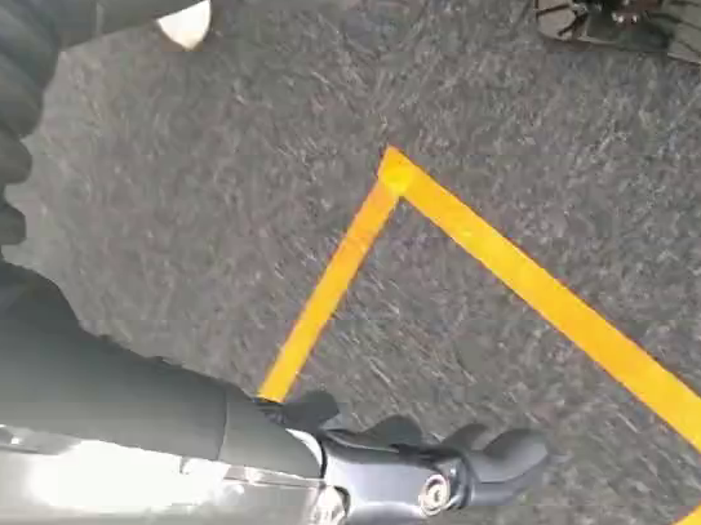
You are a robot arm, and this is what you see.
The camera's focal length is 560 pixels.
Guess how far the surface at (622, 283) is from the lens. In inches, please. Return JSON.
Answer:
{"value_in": 22.3}
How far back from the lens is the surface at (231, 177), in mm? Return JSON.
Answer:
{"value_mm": 871}
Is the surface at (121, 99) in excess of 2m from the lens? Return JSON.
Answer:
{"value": false}
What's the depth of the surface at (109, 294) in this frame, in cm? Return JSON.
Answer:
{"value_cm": 108.7}
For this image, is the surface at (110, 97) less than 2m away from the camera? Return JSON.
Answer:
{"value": true}
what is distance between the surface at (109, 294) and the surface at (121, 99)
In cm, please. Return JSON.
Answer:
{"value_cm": 35.6}
